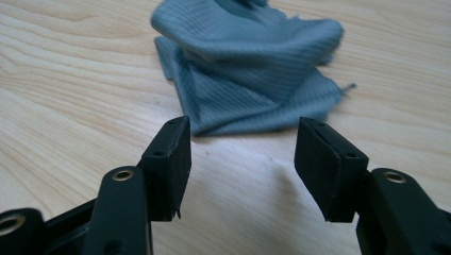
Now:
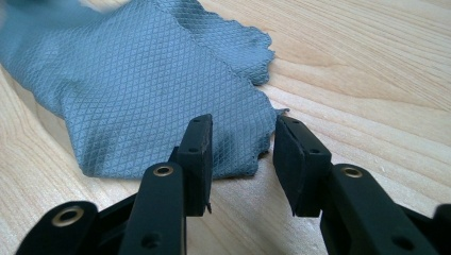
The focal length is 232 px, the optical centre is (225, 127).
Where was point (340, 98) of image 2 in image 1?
[140, 58]
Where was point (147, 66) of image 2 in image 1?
out of view
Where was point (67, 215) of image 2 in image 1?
on the gripper
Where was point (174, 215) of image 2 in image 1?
on the gripper
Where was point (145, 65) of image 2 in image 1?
out of view
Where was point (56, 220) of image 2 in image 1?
on the gripper
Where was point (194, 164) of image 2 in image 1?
on the gripper
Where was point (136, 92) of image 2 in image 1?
out of view
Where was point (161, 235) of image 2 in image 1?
on the gripper
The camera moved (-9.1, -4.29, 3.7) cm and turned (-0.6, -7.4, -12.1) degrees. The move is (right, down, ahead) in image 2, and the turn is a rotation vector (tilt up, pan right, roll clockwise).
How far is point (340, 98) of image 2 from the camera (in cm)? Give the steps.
In image 1: (140, 58)
Lens distortion: small
Without the rotation = (140, 58) rotated by (0.6, 7.4, 12.1) degrees = (188, 45)
Parallax in x = 188 − 340 = -152 px
Pixels from centre = 188 − 225 = -37 px
Depth = (focal length × move right − pixels from centre × move ahead) / parallax = (232 × (-9.1) − (-37) × 3.7) / (-152) = (-2111.2 − (-136.9)) / (-152) = -1974.3 / (-152) = 13.0 cm
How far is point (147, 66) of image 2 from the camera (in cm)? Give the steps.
In image 1: out of view, so can't triangulate
Estimated depth ≈ 11.2 cm
